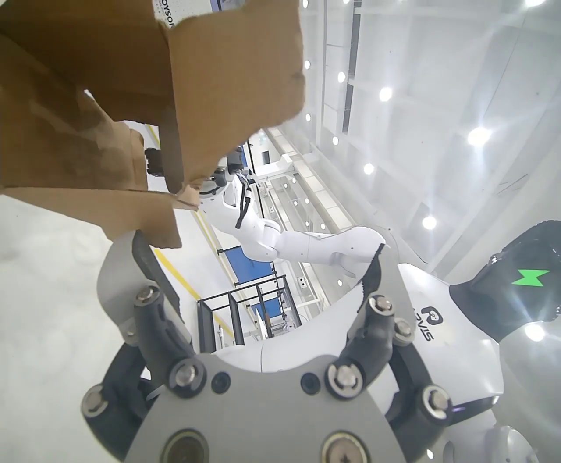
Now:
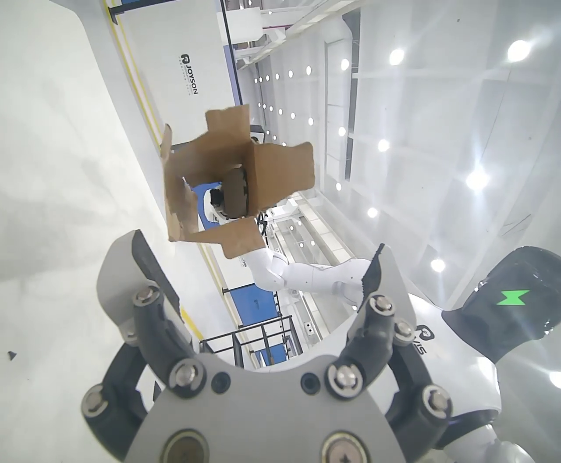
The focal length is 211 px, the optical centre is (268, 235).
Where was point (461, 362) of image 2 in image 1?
[467, 347]
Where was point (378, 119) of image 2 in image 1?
[382, 63]
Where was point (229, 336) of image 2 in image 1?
[226, 295]
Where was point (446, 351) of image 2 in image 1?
[454, 336]
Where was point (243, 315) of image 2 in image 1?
[238, 273]
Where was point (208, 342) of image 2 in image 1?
[205, 301]
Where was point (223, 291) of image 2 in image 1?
[218, 251]
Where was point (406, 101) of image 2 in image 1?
[413, 43]
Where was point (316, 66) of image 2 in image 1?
[314, 0]
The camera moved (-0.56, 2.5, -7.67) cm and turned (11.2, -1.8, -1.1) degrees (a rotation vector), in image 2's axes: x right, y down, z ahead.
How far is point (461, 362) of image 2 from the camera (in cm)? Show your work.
Same point in image 1: (467, 347)
Lens distortion: too large to triangulate
Estimated depth ≈ 34.6 cm
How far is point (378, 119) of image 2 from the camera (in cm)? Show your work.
Same point in image 1: (382, 63)
Lens distortion: too large to triangulate
Estimated depth ≈ 423.5 cm
